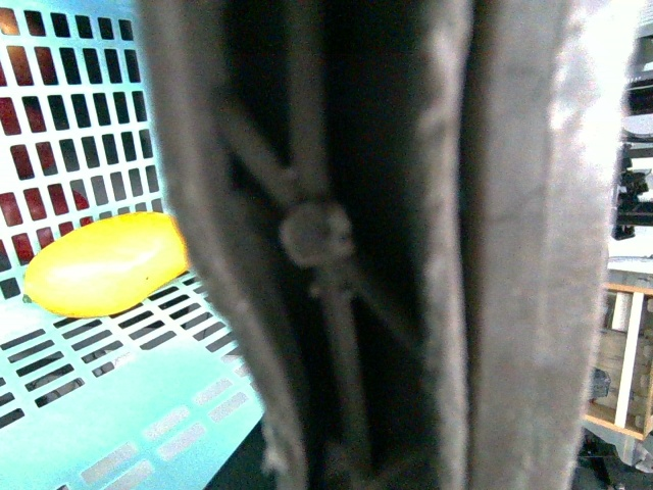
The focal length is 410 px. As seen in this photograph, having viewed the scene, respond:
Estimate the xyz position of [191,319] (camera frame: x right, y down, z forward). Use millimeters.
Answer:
(-89, 45, 268)

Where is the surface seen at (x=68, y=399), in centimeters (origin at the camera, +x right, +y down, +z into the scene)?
(-13.6, 7.9, 21.4)

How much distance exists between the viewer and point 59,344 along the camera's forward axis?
0.246 meters

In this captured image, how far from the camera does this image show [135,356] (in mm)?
241

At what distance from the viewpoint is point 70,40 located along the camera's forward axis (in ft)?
0.787

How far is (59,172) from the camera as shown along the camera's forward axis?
261 millimetres

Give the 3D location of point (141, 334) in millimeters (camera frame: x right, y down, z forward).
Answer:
(-116, 53, 256)

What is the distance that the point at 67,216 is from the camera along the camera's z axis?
27.5 cm

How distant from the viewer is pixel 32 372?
22.9cm

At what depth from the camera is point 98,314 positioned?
0.265 m

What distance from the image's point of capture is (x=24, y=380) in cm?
22.3

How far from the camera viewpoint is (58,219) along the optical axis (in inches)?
10.68
